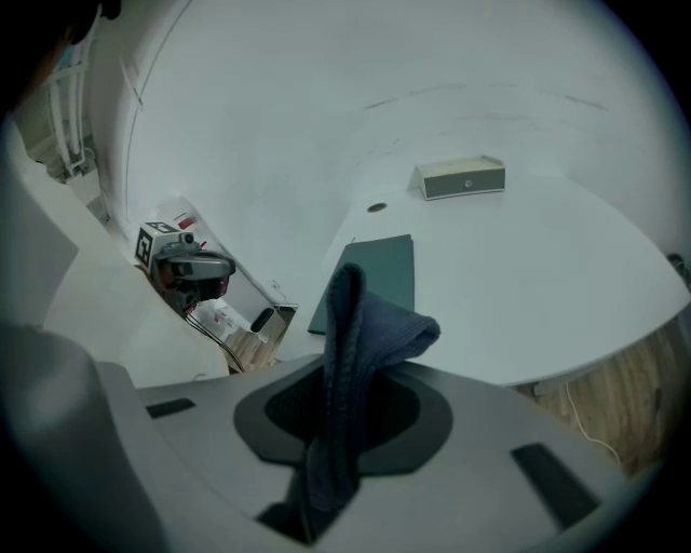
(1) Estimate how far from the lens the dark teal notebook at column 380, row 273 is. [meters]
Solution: 0.255 metres
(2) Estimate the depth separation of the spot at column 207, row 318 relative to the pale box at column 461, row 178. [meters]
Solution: 0.922 metres
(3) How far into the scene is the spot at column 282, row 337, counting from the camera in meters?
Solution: 1.183 metres
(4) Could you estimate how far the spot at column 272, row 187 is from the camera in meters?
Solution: 0.621 metres
